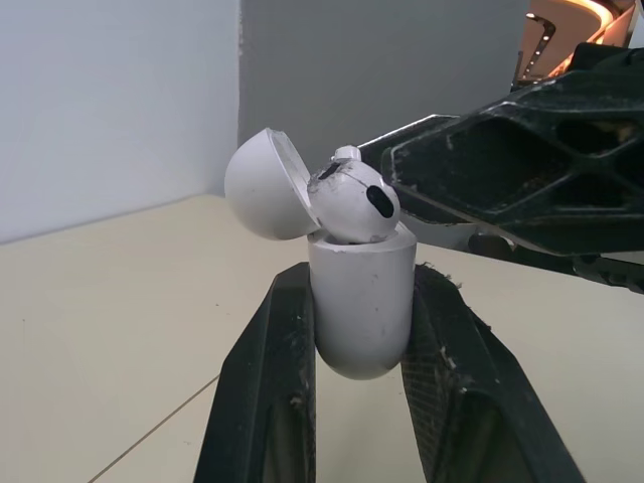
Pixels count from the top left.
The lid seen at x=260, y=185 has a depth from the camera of 6.8 centimetres.
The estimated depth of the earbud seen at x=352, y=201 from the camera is 6.7 centimetres.
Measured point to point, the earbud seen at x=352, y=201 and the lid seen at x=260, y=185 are 1.6 centimetres apart.
